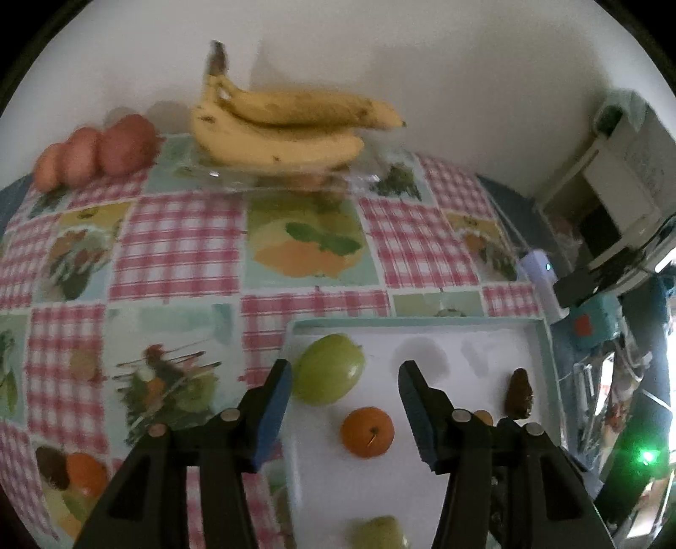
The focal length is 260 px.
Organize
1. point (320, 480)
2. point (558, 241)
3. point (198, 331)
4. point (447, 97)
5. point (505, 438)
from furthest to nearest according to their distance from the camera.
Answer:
1. point (558, 241)
2. point (447, 97)
3. point (198, 331)
4. point (320, 480)
5. point (505, 438)

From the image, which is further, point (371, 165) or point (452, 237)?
point (452, 237)

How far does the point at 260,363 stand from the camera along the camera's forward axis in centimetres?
17.9

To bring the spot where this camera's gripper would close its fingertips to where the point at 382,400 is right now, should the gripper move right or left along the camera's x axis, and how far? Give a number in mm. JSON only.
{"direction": "right", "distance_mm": 31}

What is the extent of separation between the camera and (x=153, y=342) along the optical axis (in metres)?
0.157

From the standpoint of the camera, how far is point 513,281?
0.294 meters

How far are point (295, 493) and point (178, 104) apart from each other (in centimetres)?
44.3

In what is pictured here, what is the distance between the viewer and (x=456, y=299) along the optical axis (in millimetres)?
249

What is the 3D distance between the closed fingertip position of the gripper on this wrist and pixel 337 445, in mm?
80

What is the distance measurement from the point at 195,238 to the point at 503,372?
335mm

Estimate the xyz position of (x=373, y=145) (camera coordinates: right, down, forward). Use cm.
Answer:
(3.3, -16.1, 24.1)

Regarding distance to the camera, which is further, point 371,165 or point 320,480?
point 371,165

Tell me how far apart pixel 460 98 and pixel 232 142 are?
0.341m

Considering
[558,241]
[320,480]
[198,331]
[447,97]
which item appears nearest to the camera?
[320,480]

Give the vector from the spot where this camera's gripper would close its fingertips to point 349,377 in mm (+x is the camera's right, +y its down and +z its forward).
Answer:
(4, 16, 28)

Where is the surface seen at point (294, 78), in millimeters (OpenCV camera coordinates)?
(-61, -277, 239)

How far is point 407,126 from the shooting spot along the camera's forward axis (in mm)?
326

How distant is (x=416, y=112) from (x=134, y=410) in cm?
47.8

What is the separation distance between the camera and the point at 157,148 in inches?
9.25

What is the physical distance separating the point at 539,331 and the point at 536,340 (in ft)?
0.039

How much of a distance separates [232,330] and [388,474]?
0.533 feet

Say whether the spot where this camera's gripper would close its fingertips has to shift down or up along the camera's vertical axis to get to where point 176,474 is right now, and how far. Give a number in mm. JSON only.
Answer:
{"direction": "down", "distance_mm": 19}

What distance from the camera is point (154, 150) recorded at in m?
0.219

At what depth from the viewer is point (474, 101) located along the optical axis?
0.283 m

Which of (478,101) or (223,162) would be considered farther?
(478,101)

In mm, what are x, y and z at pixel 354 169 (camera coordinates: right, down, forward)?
(11, -116, 216)

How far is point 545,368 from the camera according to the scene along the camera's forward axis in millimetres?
236
